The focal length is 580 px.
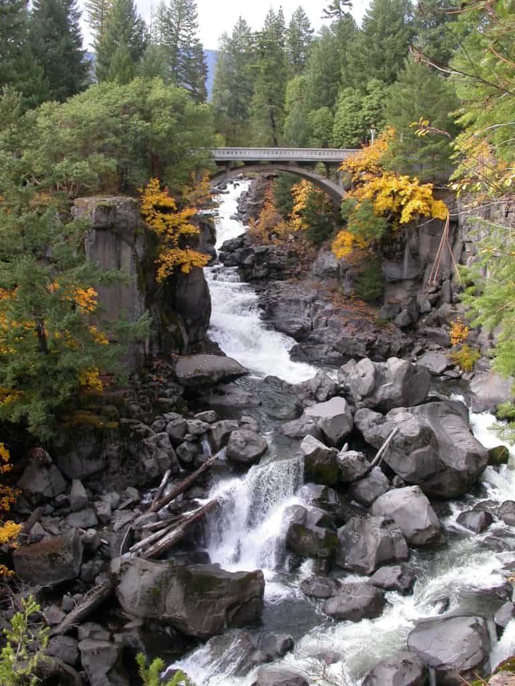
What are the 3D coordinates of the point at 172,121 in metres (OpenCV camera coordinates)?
(-2.96, -7.75, 20.28)

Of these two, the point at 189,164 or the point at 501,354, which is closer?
the point at 501,354

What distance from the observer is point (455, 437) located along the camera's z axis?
1573 cm

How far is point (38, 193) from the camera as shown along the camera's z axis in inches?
598

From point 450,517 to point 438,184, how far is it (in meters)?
16.5

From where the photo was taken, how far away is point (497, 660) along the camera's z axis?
974 centimetres

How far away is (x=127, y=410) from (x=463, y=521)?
9296mm

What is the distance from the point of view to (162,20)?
149ft

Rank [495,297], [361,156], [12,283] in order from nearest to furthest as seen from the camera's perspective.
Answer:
[495,297] < [12,283] < [361,156]

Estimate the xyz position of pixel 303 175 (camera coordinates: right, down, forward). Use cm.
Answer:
(239, -870, 3017)

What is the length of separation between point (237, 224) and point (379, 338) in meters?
15.6

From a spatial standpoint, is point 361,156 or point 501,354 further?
point 361,156

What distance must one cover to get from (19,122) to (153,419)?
27.7 feet

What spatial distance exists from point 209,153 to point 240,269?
9763 millimetres

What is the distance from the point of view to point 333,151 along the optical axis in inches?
1150

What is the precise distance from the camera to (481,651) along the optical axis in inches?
376

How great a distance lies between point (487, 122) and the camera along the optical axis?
7.53 metres

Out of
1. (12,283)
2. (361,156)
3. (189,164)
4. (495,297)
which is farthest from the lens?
(361,156)

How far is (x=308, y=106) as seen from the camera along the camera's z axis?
130ft

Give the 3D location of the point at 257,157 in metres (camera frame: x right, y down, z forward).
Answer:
(-0.02, -8.97, 28.08)

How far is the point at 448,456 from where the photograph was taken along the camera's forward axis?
15109 millimetres

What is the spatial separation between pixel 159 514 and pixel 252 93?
44.4 m

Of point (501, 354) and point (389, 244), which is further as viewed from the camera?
point (389, 244)
